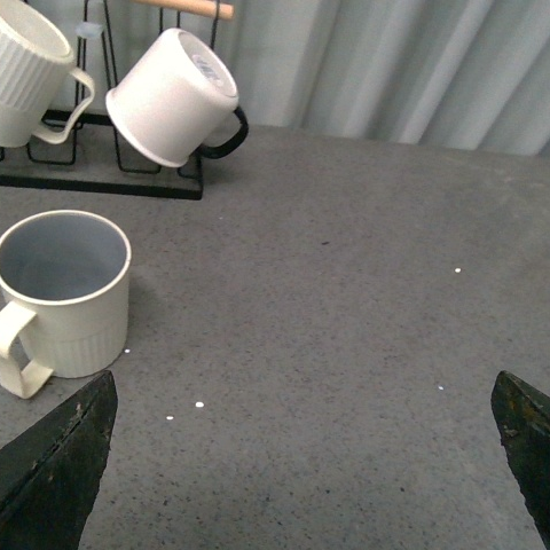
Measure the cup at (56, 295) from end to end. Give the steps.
Actual span ≈ 11.7 cm
Edge pixels: (52, 375), (61, 211)
Span in pixels = sqrt((61 - 52)^2 + (375 - 211)^2) = 164 px
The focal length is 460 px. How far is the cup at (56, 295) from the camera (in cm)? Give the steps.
Depth = focal length * actual span / span in pixels = 460 * 11.7 / 164 = 32.8 cm
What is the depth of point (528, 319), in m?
0.485
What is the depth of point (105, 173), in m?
0.491
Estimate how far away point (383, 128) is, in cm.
71.0
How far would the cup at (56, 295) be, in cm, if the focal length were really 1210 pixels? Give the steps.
Depth = focal length * actual span / span in pixels = 1210 * 11.7 / 164 = 86.3 cm
